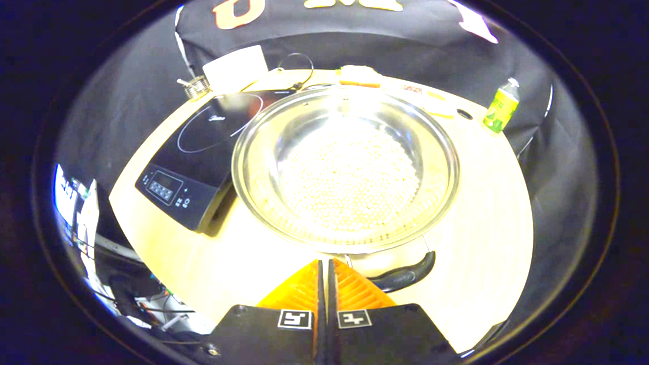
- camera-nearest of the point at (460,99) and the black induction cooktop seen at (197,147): The black induction cooktop seen at (197,147).
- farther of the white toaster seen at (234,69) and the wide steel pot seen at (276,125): The white toaster.
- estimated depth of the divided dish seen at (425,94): 0.390 meters.
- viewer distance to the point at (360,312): 0.061 meters.
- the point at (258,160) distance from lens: 0.228 meters.
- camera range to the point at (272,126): 0.253 meters.
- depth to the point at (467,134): 0.308 meters.
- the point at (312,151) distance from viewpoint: 0.274 meters.
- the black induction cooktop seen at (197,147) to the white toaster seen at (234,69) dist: 0.367 meters.
